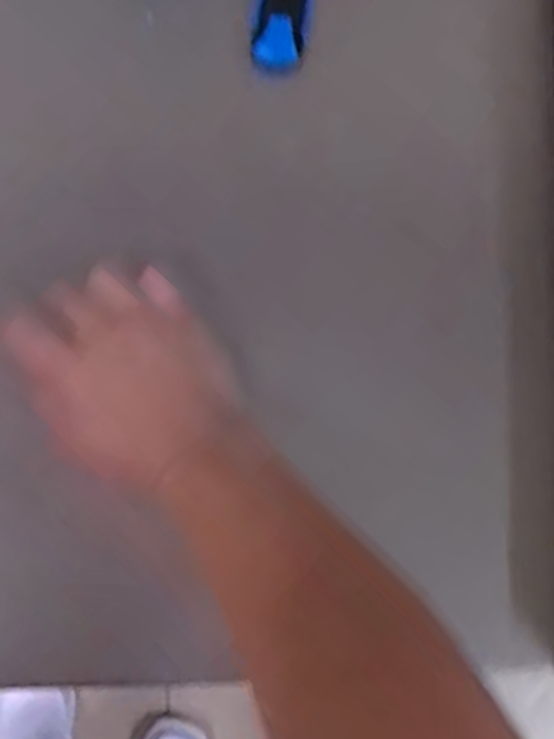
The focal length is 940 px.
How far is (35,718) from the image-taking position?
124.4 centimetres

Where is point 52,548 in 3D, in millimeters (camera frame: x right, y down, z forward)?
(-120, 96, 496)

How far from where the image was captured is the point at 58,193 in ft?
2.025

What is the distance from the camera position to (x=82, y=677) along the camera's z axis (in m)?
0.492

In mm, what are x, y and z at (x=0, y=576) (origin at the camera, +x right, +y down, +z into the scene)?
(-149, 111, 497)

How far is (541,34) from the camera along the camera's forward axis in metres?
0.599

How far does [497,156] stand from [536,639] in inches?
11.13

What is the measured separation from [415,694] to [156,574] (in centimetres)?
19.2

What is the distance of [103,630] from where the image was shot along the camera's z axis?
19.31 inches

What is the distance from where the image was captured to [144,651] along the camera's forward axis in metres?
0.487

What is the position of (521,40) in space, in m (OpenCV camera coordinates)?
(0.150, -0.205, 0.603)

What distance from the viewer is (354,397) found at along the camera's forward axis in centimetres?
58.2

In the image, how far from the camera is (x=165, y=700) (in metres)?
1.278

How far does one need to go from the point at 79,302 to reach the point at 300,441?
0.167 meters

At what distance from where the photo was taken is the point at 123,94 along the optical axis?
2.011 ft
